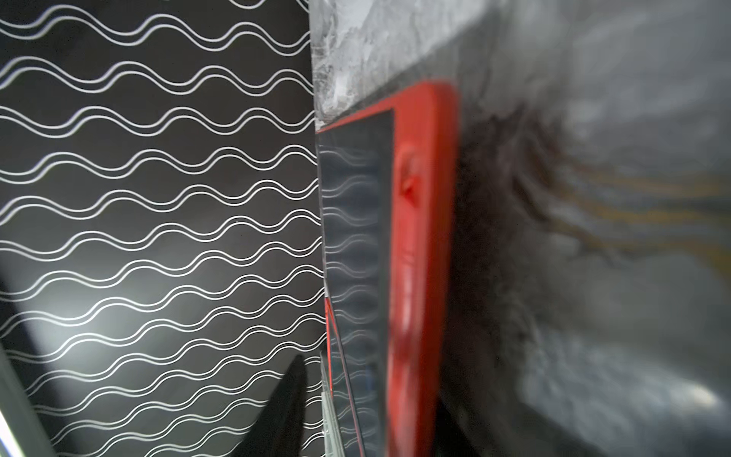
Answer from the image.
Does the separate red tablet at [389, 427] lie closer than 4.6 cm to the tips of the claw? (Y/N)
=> Y
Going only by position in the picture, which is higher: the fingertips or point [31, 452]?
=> the fingertips
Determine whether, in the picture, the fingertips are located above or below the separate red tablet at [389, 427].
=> above
